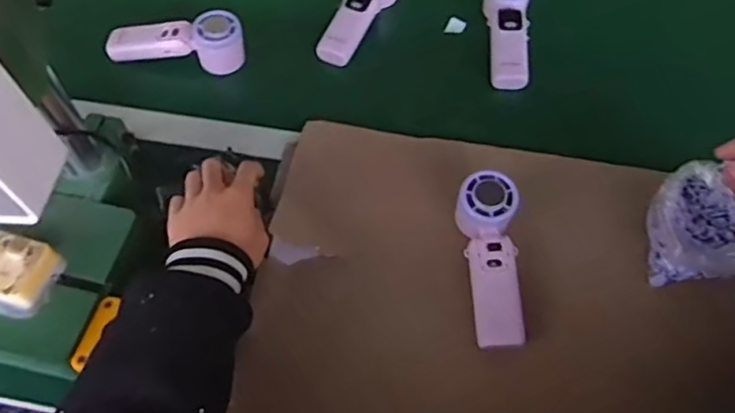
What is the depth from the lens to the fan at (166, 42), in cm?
75.4
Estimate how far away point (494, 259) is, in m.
0.57
